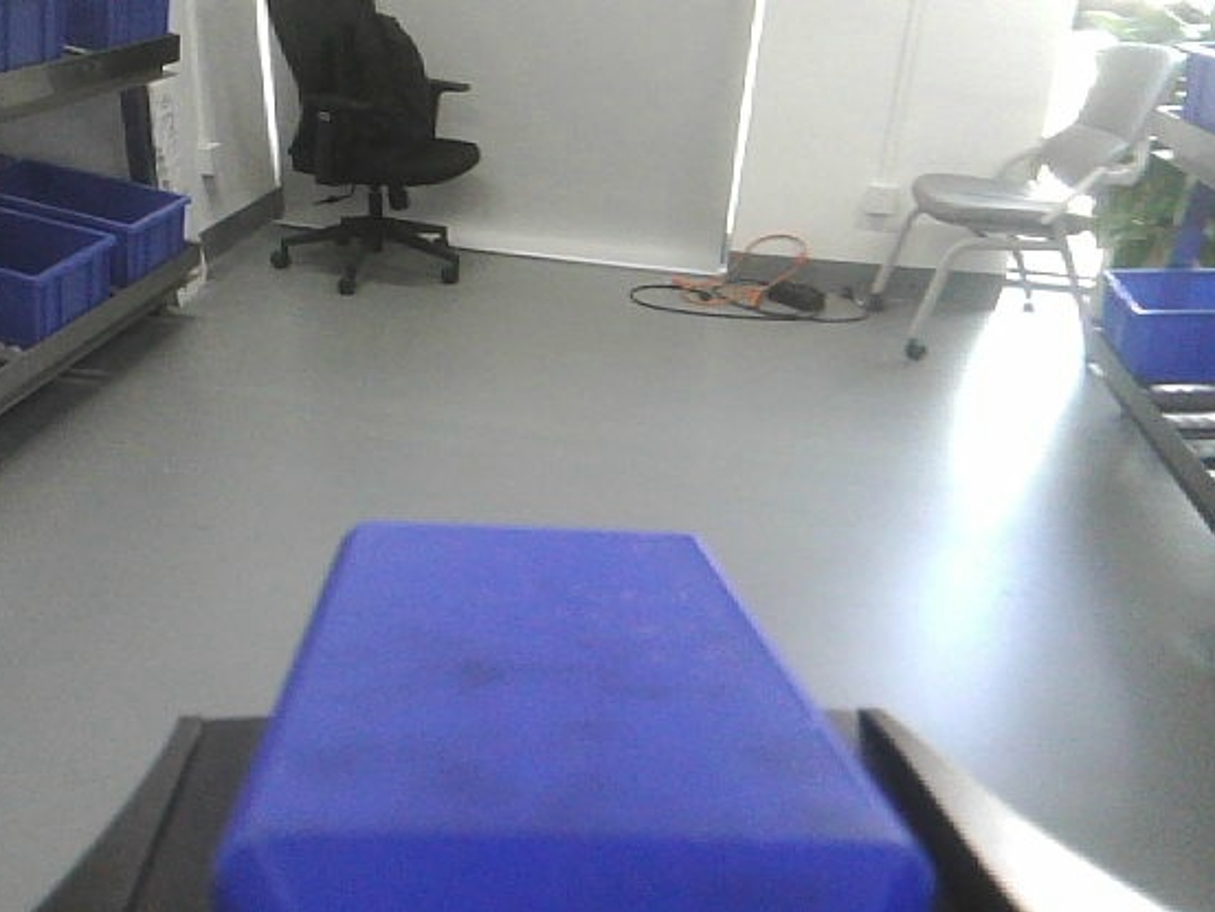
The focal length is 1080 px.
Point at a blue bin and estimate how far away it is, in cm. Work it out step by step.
Position in the image: (548, 814)
Opposite edges: (242, 790), (875, 790)
Apparent size = 875 - 242 = 633 px
True size ≈ 4.3 cm
Depth = focal length × true size / apparent size = 1080 × 4.3 / 633 = 7.3 cm
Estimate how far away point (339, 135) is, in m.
3.49
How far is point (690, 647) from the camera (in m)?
0.10
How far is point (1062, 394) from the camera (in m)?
2.99
